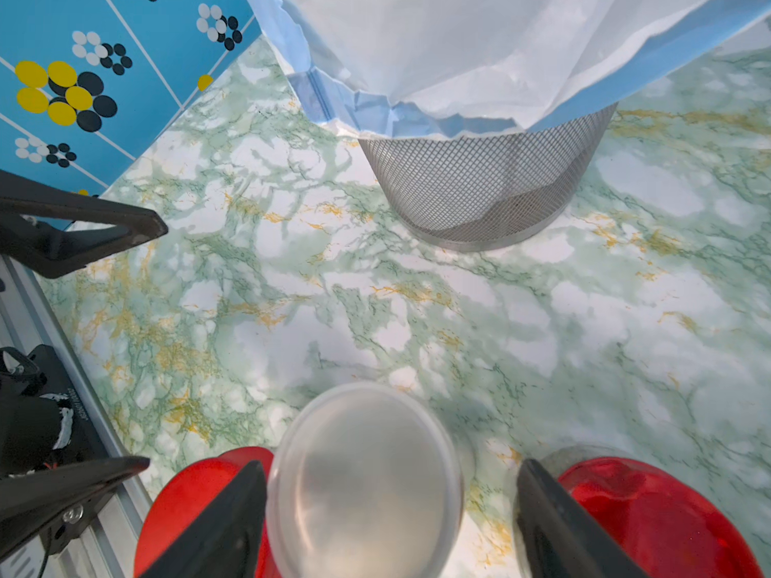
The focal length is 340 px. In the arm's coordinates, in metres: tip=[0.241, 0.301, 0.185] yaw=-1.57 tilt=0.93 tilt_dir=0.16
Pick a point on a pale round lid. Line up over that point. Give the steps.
Pale round lid: pixel (364, 483)
Spot straight below the gripper: (386, 479)
Offset right in the picture ≈ -0.007 m
Offset up in the picture ≈ -0.001 m
Picture right, in the arm's axes = (cos(yaw), sin(yaw)) = (cos(-1.57), sin(-1.57)) = (0.001, -1.000)
Picture up, in the arm's axes = (-sin(yaw), cos(yaw)) = (1.000, 0.001)
Move = offset right × picture right + offset up × picture up = -0.007 × (0.001, -1.000) + (-0.001) × (1.000, 0.001) = (-0.001, 0.007) m
New position = tip + move = (0.241, 0.301) + (-0.001, 0.007) = (0.240, 0.308) m
Distance to move = √((-0.001)² + 0.007²) = 0.007 m
Lined up before moving (within 0.02 m)? 0.007 < 0.02, so yes
